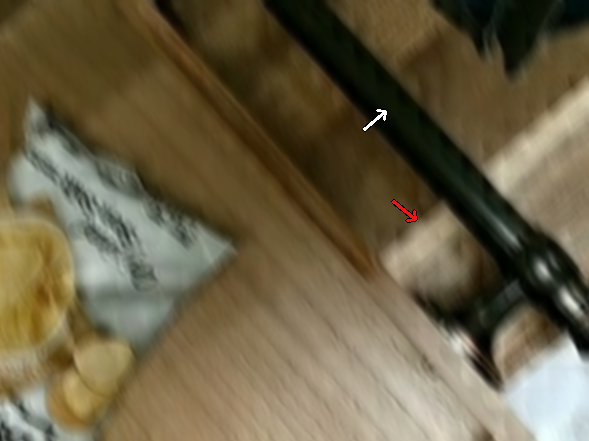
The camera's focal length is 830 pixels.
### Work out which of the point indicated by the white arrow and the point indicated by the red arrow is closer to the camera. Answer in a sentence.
I'd say the point indicated by the white arrow.

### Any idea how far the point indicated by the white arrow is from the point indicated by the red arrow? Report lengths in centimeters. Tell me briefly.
Just about 8.1 cm.

